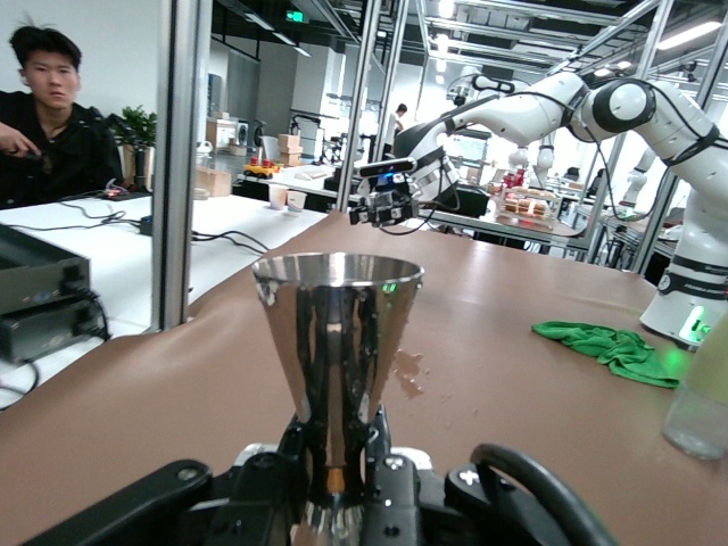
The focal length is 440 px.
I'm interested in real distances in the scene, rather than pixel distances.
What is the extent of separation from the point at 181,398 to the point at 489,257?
119.7 centimetres

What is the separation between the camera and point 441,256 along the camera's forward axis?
1.411 metres

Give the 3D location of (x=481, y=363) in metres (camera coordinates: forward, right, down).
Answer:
(0.743, 0.192, 0.144)

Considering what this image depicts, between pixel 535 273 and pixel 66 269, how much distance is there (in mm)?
1246

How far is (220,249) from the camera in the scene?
3.641 ft

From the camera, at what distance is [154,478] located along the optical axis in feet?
0.360

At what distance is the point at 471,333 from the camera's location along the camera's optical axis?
853 mm

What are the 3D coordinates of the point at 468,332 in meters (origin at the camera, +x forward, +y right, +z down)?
(0.855, 0.195, 0.106)

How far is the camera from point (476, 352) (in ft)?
2.553

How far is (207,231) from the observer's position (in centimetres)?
125.2

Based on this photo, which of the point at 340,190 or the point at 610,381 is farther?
the point at 340,190

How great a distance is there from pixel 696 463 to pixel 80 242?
47.26 inches

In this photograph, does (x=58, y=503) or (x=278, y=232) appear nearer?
(x=58, y=503)

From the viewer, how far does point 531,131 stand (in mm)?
745

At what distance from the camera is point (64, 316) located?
1.910 feet

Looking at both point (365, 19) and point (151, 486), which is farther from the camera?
point (365, 19)

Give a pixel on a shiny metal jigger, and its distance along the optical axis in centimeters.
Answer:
(337, 331), 10.7 centimeters

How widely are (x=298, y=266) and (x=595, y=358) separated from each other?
0.855m
